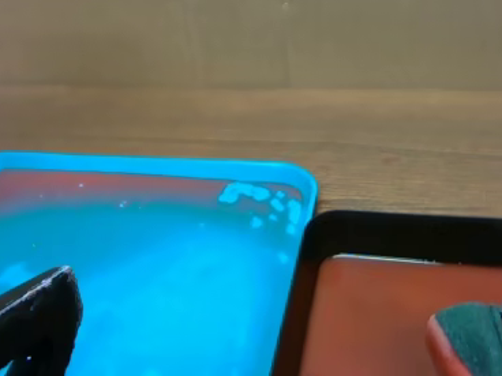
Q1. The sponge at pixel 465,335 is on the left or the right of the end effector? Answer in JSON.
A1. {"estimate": "right"}

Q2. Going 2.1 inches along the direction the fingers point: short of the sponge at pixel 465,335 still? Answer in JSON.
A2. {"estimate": true}

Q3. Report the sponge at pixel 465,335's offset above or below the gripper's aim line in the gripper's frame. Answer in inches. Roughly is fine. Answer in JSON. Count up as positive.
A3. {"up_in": -5}

